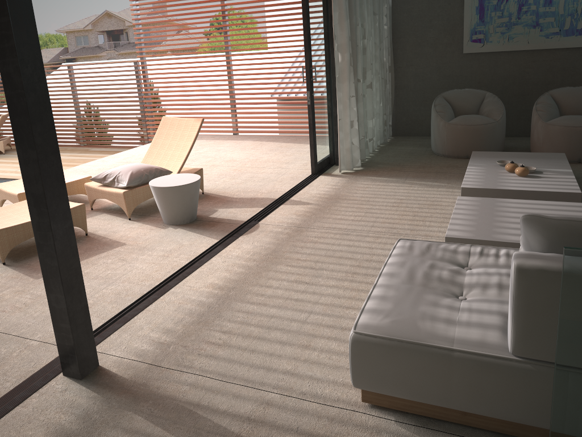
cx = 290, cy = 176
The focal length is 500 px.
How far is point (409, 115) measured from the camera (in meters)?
7.86

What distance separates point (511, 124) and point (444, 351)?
6194 mm

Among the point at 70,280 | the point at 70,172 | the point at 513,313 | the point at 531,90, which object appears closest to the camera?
the point at 513,313

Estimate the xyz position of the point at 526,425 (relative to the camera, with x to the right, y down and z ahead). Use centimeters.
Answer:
(89, 94, 189)

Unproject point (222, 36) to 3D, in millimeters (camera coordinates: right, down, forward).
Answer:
(-1205, -2463, 8834)

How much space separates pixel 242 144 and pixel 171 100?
2179mm

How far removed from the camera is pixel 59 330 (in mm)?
2420

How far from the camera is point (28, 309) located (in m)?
3.24

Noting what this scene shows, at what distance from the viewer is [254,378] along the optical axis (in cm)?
238

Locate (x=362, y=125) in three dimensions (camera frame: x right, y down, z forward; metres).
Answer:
(0.90, -0.64, 6.30)

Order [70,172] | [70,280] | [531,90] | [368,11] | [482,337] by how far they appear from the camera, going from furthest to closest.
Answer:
1. [531,90]
2. [368,11]
3. [70,172]
4. [70,280]
5. [482,337]

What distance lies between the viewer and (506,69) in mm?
7162

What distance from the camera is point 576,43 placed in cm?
673

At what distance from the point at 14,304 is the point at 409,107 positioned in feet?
20.1

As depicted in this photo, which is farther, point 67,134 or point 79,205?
point 67,134

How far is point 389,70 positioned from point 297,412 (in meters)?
6.27

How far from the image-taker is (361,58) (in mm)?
6072

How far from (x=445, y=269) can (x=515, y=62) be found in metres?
5.63

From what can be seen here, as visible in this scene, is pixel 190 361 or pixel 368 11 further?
pixel 368 11

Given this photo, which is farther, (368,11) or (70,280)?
(368,11)

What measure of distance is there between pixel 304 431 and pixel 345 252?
1.80 metres

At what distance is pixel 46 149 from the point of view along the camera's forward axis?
2214 millimetres

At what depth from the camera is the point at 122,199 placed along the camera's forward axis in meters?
4.81
